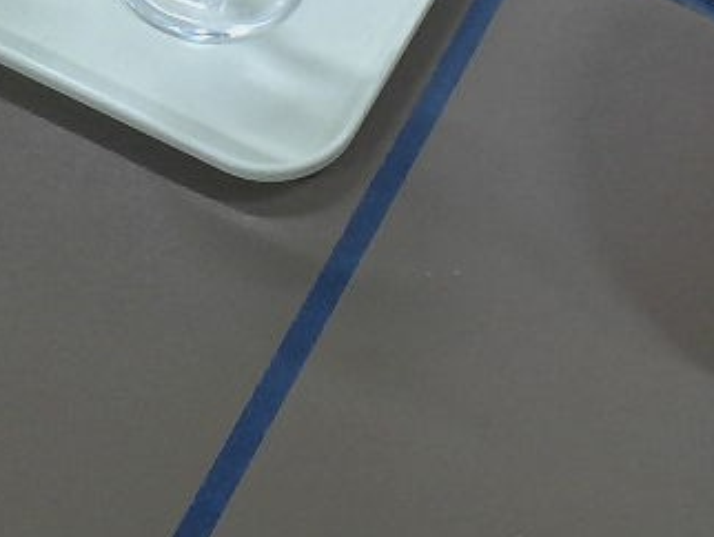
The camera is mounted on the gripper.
**Question:** What is the distance between the camera and the point at (535, 72) in centimeters?
**Answer:** 39.3cm

**Question:** What is the distance between the camera and the point at (185, 524) in centimeters?
**Answer:** 31.9cm

**Question:** What is the distance between the camera and the point at (411, 396) in centimeters?
**Answer:** 33.9cm

**Question:** What is the distance between the camera and the point at (344, 464) in centimeters?
**Answer:** 32.8cm

**Question:** What is the distance between the camera and the point at (670, 18) in centimeters?
**Answer:** 40.6cm

